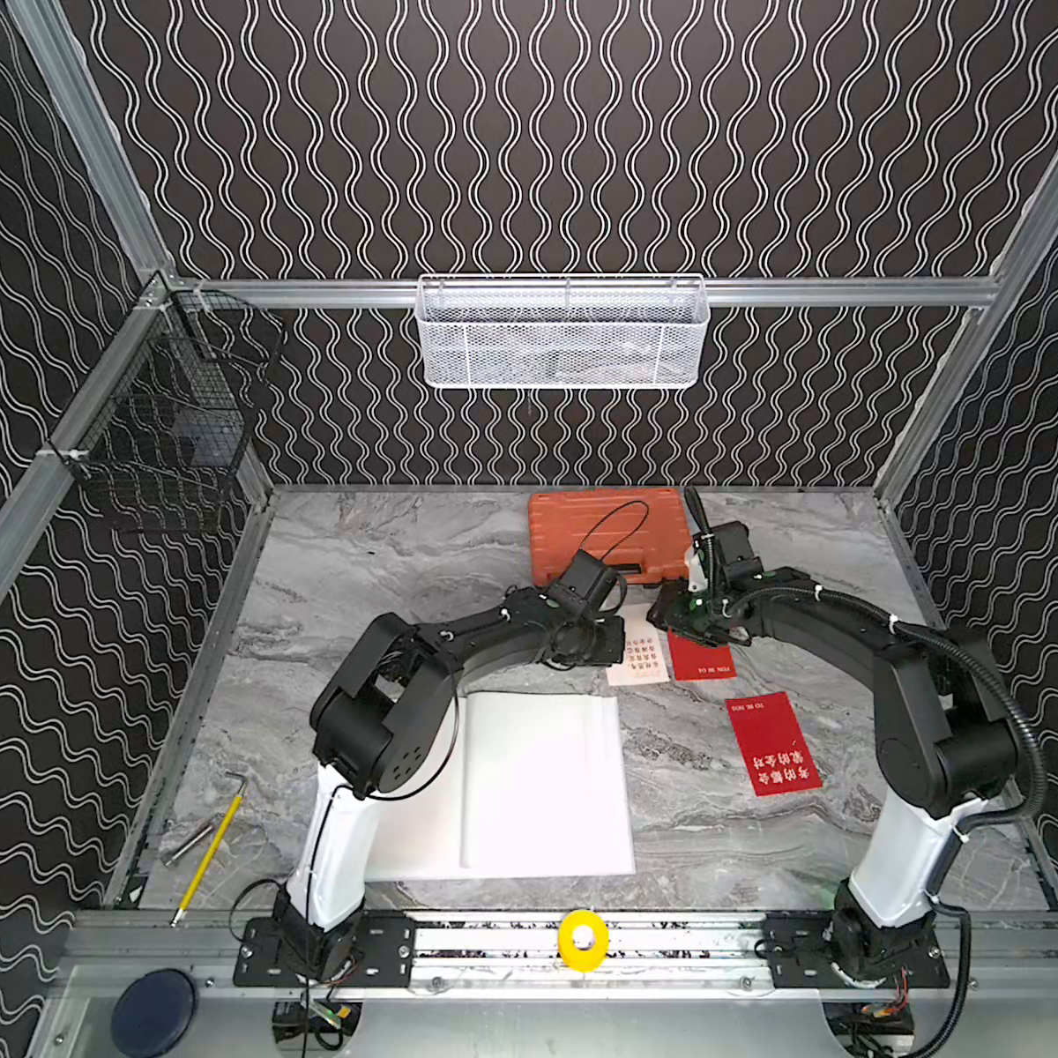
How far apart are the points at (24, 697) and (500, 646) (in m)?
0.518
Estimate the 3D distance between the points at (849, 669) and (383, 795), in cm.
42.4
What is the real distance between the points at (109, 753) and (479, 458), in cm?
73.1
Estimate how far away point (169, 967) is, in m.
0.752
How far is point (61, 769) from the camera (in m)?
0.761
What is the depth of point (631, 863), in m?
0.822
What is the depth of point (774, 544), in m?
1.165
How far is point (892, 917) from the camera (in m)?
0.629
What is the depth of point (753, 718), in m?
0.949
